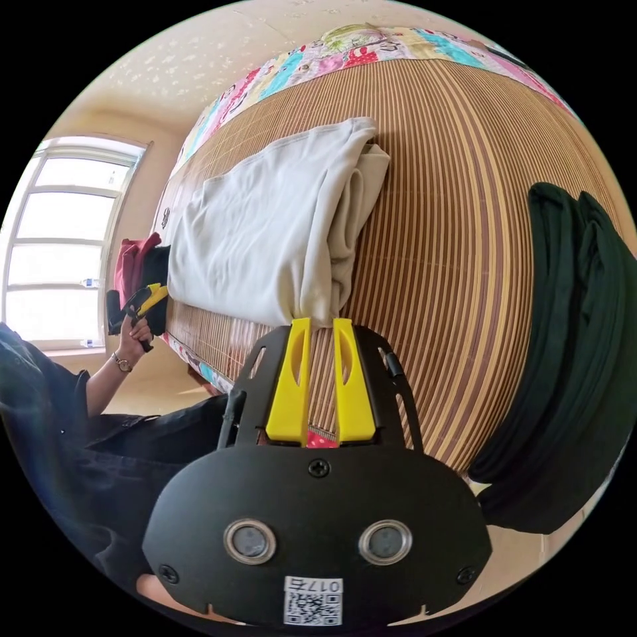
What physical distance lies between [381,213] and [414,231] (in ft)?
0.152

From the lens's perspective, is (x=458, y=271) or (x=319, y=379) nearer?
(x=458, y=271)

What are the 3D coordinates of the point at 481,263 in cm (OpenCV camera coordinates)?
(16.4, -6.3, 13.8)

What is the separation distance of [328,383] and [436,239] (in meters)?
0.204

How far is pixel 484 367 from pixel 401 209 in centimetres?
19.3

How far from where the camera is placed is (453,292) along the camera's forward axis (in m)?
0.156

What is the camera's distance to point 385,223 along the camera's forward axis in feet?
0.618

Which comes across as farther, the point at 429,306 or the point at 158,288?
the point at 158,288

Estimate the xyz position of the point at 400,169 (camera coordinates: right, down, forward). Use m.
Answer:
(0.103, -0.198, 0.173)

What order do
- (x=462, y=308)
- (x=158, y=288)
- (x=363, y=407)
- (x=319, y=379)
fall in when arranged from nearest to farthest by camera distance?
(x=363, y=407), (x=462, y=308), (x=319, y=379), (x=158, y=288)

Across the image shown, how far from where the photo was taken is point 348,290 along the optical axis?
0.201 meters

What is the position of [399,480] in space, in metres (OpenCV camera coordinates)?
(0.023, 0.045, 0.040)

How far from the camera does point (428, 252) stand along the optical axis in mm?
167

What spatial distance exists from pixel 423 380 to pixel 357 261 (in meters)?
0.151

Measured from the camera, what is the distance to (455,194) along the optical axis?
0.144 meters

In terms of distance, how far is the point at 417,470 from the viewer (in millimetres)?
41

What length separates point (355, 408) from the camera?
0.068 metres

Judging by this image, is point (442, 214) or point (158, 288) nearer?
point (442, 214)

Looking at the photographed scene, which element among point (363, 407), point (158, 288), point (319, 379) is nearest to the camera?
point (363, 407)

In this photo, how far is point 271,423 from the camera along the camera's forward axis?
0.205 feet

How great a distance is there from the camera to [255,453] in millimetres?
47

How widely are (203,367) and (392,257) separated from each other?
444 millimetres

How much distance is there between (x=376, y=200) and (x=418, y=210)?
53mm
